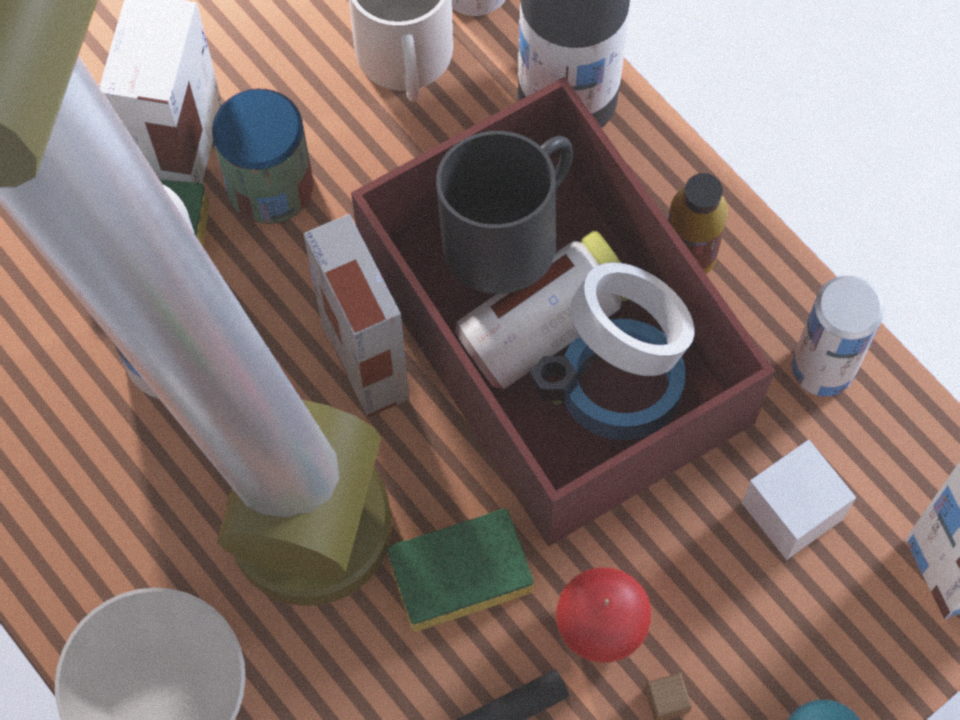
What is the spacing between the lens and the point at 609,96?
1.670m

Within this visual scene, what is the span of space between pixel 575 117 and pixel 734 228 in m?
0.179

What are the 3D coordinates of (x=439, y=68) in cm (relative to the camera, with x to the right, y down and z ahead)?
(-3.5, -25.4, 172.1)

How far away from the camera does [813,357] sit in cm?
156.1

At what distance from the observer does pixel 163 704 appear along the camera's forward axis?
1.528 m

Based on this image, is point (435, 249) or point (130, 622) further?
point (435, 249)

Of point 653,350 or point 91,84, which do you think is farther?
point 653,350

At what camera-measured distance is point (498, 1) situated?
5.716ft

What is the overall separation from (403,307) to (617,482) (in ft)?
0.769

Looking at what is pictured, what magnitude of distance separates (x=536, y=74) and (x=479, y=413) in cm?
29.3

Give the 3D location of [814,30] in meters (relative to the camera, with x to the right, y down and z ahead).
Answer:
(0.439, -0.432, 2.589)

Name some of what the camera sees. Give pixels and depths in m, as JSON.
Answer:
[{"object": "jar", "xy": [534, 315], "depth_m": 1.561}, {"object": "cube", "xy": [797, 499], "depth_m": 1.530}]

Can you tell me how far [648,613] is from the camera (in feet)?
4.948

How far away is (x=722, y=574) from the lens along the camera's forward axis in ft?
5.147

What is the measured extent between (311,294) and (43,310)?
8.85 inches

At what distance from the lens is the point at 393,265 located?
1555mm

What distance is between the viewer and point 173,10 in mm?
1567
